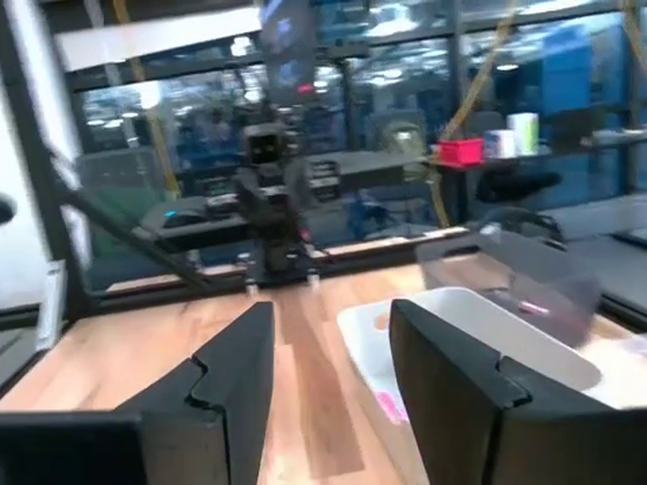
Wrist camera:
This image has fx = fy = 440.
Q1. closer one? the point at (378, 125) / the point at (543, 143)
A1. The point at (543, 143).

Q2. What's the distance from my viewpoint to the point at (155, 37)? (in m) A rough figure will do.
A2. 3.0 m.

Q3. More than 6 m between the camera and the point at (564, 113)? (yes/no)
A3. No.

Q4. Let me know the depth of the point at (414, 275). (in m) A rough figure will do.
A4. 0.7 m.

